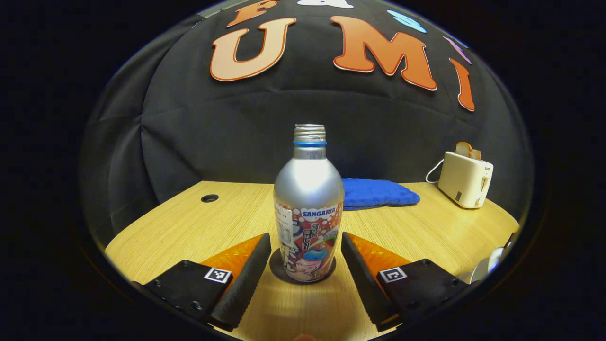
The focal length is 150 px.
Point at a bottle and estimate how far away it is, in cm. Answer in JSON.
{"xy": [308, 187], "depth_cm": 10.1}
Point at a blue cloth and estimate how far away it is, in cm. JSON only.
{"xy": [369, 193], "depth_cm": 32.4}
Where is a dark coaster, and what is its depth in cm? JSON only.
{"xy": [276, 266], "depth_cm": 15.1}
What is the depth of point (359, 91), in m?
0.324
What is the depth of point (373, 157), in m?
0.410
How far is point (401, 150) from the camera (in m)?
0.396
